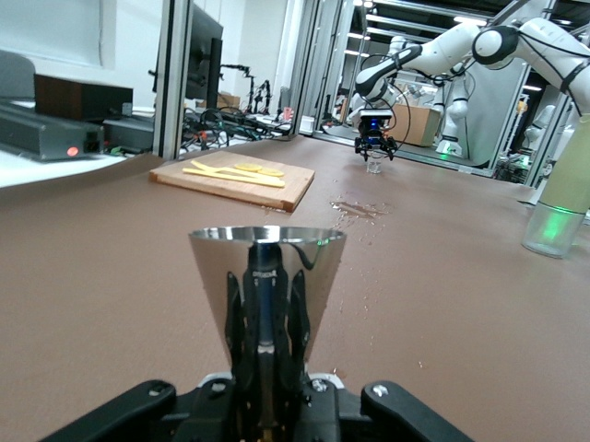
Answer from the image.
- Less than 6 centimeters between the lens and the cup at (268, 289)? Answer yes or no.
- no
- Which is closer: the point at (103, 265), the point at (488, 188)? Reply in plain English.
- It looks like the point at (103, 265) is nearer.
- depth of the point at (367, 228)
Reply in plain English.
- Estimated at 56.0 centimeters.
- Answer this for the image: the point at (21, 268) closer to the camera than the point at (50, 340)? Answer yes or no.
- no
